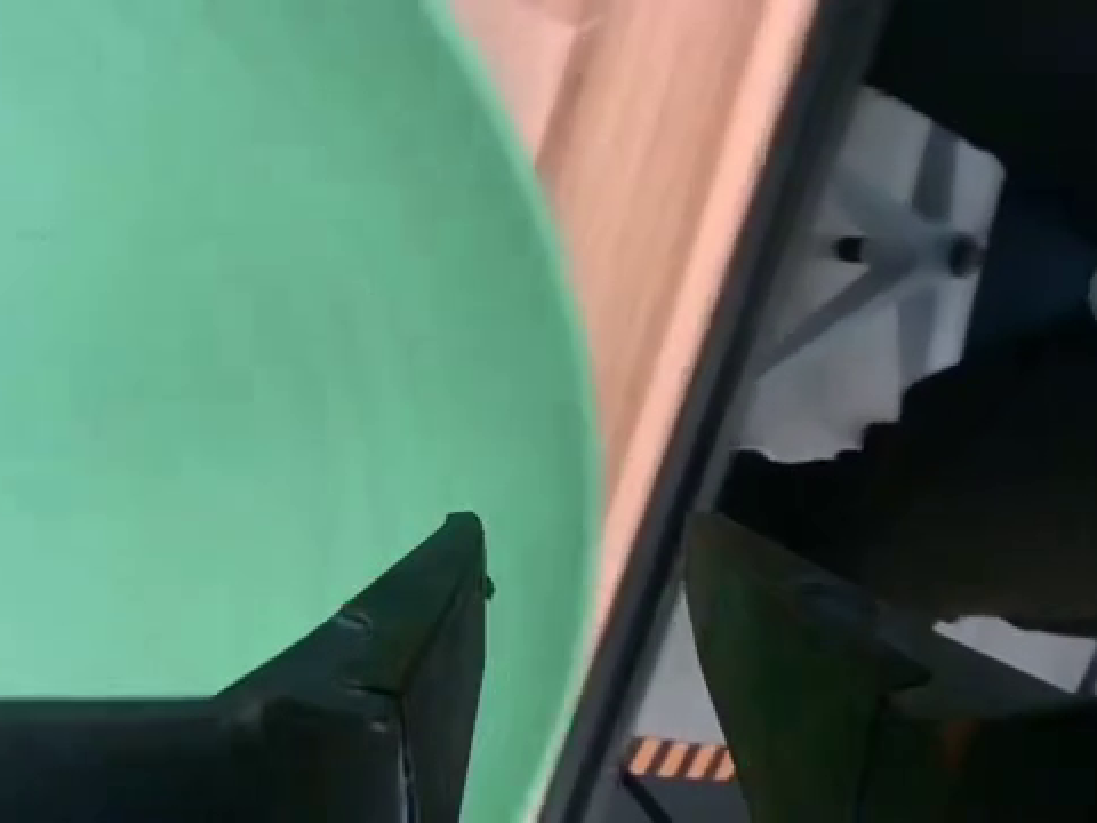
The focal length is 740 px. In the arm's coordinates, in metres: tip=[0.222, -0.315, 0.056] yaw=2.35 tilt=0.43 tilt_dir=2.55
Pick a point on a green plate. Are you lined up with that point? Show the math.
Green plate: at (181, 339)
Spot straight below the gripper: (463, 452)
Error right in the image ≈ -0.051 m
Error up in the image ≈ 0.027 m
Image right, in the arm's axes = (cos(yaw), sin(yaw)) = (cos(2.35), sin(2.35)) = (-0.703, 0.711)
Image up, in the arm's axes = (-sin(yaw), cos(yaw)) = (-0.711, -0.703)
Move = error right × image right + error up × image up = -0.051 × (-0.703, 0.711) + 0.027 × (-0.711, -0.703) = (0.017, -0.055) m
Target = tip + move = (0.222, -0.315) + (0.017, -0.055) = (0.239, -0.370) m
Length of the move = √(0.017² + (-0.055)²) = 0.058 m
Lined up (within 0.02 m)? 0.058 ≥ 0.02, so no
